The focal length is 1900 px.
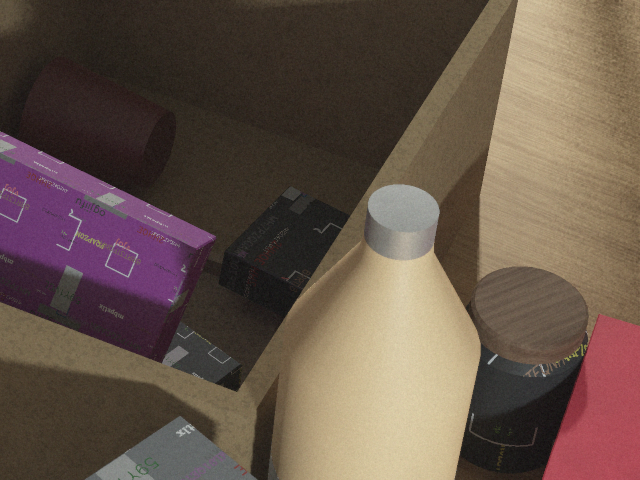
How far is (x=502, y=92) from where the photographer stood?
4.480 ft

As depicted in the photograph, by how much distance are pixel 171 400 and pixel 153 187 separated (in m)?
0.370

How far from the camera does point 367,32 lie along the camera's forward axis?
1.218 meters

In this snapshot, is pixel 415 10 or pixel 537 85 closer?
pixel 415 10

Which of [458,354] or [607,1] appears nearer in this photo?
[458,354]

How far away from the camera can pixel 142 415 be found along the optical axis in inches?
36.04

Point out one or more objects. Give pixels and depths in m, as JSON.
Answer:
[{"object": "jar", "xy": [522, 366], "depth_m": 1.037}]

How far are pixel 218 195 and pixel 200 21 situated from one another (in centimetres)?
11.9

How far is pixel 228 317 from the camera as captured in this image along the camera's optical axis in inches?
45.83

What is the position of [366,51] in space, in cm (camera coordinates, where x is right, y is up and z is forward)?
(3.0, 12.2, 122.8)

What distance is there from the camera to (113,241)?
3.191 ft

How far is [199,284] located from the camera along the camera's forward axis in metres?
1.183

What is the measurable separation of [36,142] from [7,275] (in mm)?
240

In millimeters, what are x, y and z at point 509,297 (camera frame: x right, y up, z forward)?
(105, -32, 1053)

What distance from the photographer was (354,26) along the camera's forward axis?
1.219m

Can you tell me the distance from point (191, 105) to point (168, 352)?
1.047 feet

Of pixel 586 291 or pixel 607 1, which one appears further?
pixel 607 1

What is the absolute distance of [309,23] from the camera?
1232mm
